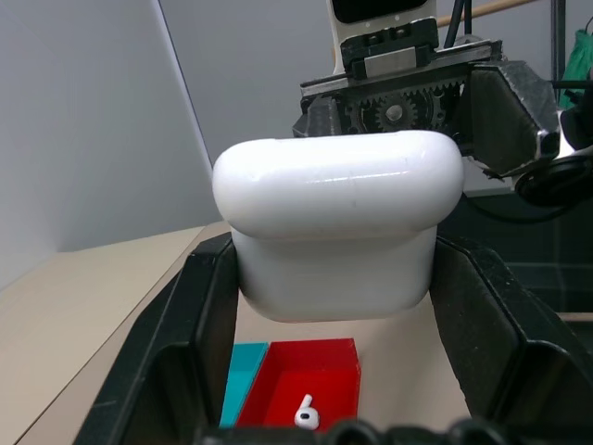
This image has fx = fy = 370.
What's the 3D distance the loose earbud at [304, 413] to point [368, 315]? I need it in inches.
7.6

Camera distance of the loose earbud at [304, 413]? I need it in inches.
9.9

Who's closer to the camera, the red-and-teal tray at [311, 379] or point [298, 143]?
point [298, 143]

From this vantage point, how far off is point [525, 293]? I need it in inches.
2.6

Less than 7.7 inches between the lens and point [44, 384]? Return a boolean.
false

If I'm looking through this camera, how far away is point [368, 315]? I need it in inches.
3.7

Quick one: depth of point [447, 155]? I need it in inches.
2.7

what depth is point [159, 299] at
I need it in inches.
2.7

